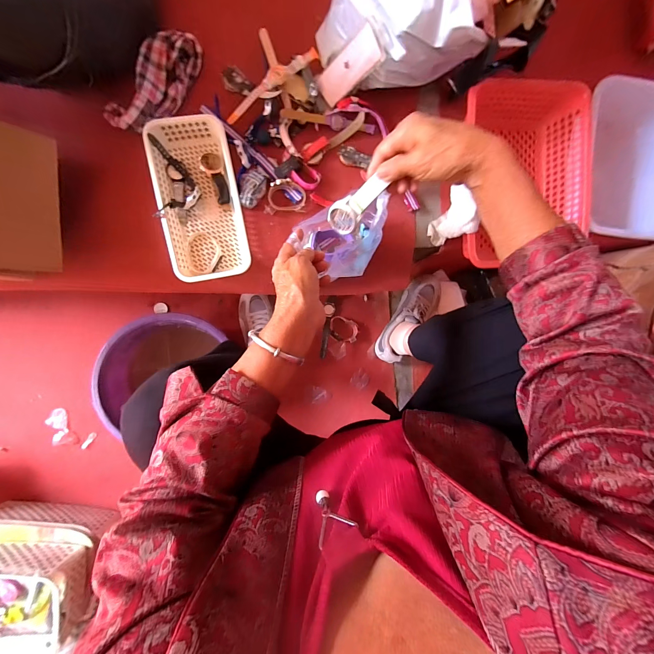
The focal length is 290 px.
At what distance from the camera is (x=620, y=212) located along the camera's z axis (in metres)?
0.643

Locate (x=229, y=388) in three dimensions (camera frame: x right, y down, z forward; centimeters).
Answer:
(-8.8, 5.5, 26.0)

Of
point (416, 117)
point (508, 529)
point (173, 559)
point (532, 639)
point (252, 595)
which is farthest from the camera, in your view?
point (416, 117)

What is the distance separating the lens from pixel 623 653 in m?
0.102

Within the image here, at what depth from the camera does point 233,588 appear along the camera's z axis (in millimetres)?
169

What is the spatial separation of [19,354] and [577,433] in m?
1.021

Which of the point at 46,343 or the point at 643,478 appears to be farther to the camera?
the point at 46,343

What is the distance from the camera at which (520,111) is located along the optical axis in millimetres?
575

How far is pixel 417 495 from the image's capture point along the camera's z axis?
217 millimetres

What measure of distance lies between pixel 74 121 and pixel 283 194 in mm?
353

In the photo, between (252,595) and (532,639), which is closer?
(532,639)

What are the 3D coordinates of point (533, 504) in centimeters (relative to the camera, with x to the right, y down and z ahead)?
(12.3, 10.6, 17.1)

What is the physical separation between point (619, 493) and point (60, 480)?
1022 millimetres

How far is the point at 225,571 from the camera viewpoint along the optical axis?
17.8 cm

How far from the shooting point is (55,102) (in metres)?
0.473

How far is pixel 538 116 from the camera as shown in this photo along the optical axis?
0.582m

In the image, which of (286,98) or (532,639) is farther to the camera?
(286,98)

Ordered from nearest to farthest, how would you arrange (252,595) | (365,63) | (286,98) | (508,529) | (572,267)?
(508,529)
(252,595)
(572,267)
(365,63)
(286,98)

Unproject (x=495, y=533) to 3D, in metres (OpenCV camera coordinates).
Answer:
(0.084, 0.104, 0.144)

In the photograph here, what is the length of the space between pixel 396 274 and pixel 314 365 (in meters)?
0.308

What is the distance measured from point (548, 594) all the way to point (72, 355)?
909 mm

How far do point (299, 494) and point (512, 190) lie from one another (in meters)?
0.340

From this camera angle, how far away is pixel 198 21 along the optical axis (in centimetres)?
55.1
